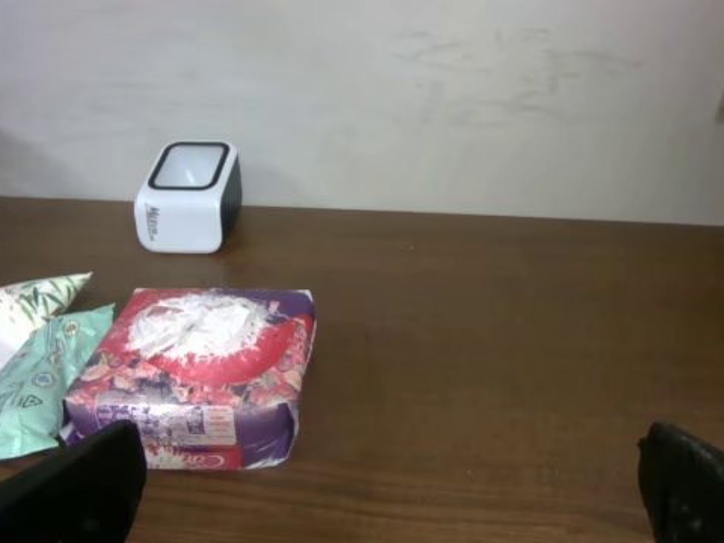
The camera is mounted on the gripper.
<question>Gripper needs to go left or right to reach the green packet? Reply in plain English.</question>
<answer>For alignment with the green packet, the direction of travel is left.</answer>
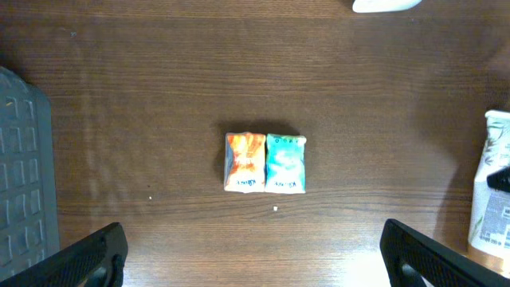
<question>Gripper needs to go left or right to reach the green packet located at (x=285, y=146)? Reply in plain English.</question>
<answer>For alignment with the green packet located at (x=285, y=146), the direction of travel is right.</answer>
